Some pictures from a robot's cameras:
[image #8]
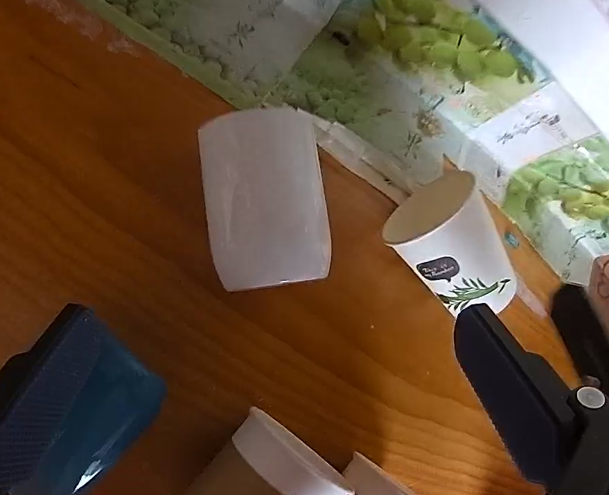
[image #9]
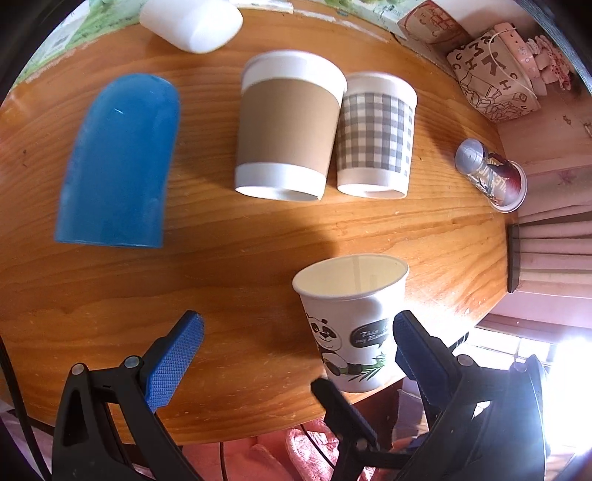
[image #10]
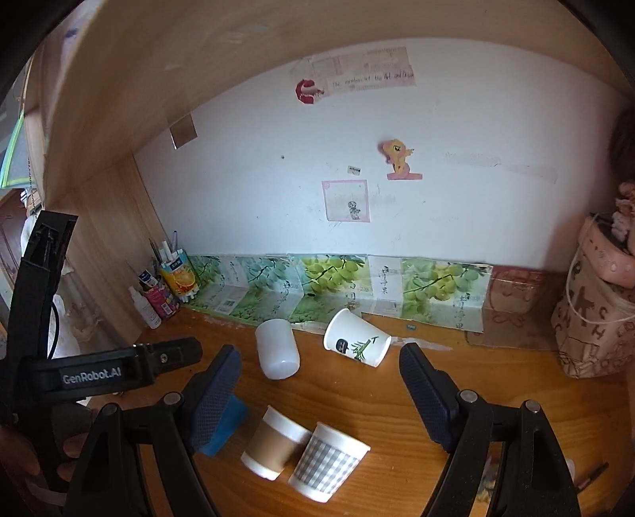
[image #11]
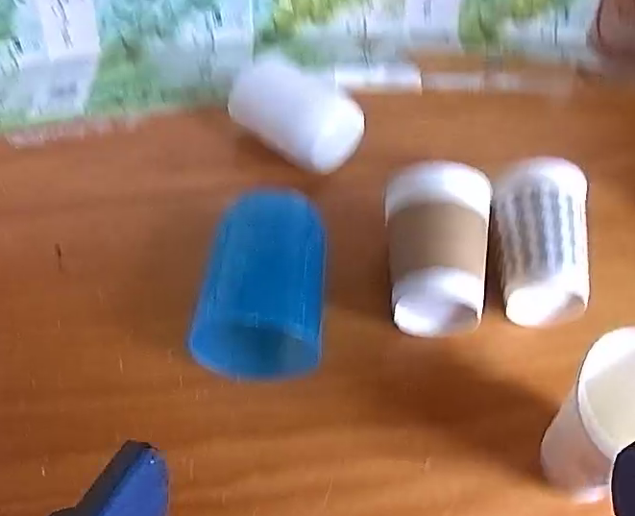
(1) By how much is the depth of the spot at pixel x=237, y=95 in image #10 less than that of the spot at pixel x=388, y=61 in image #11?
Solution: 24.0 cm
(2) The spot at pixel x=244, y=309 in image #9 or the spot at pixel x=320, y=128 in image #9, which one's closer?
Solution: the spot at pixel x=320, y=128 in image #9
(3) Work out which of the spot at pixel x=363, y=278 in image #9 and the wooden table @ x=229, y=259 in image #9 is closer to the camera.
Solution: the spot at pixel x=363, y=278 in image #9
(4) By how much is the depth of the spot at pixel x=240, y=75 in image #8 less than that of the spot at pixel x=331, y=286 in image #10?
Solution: 22.2 cm
